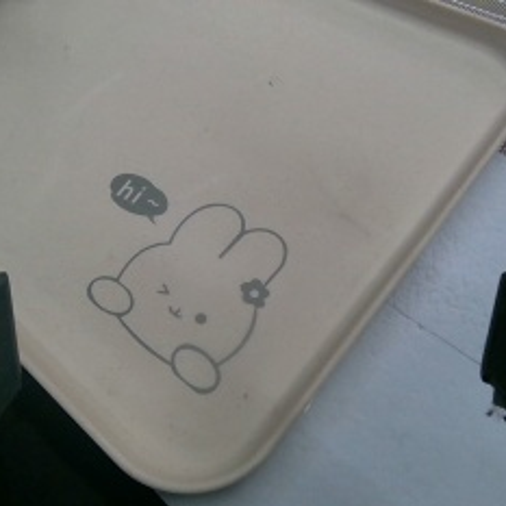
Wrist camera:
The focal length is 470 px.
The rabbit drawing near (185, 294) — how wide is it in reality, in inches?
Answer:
About 2.6in
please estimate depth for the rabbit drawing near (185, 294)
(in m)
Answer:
About 0.192m
